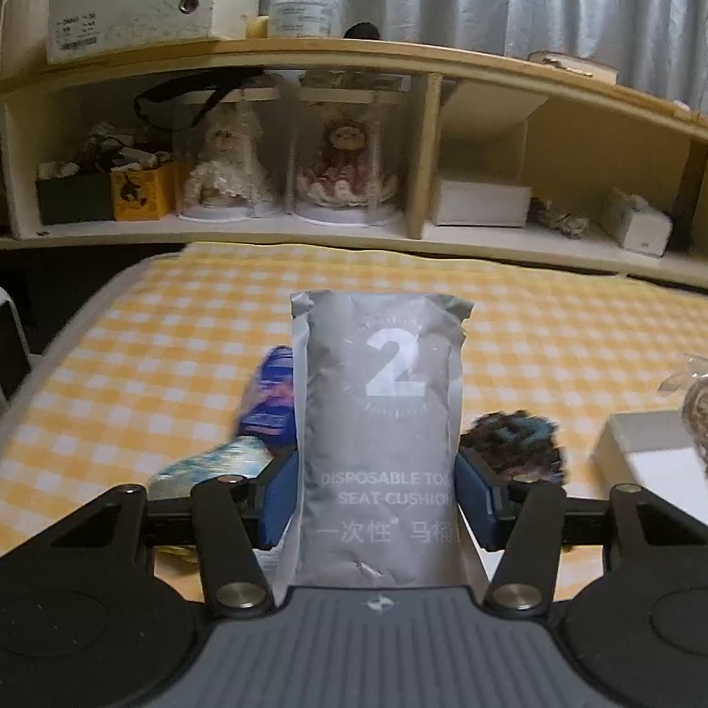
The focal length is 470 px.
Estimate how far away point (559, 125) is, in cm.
79.3
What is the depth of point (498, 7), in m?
0.732
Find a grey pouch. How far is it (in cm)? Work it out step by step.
Position in the image: (374, 359)
Endpoints: (297, 439), (457, 443)
Apparent span = sqrt((457 - 297)^2 + (443 - 439)^2) = 160 px
Physical span: about 4.6 cm
Depth = focal length * physical span / apparent span = 470 * 4.6 / 160 = 13.5 cm
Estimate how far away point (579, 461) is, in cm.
39.2
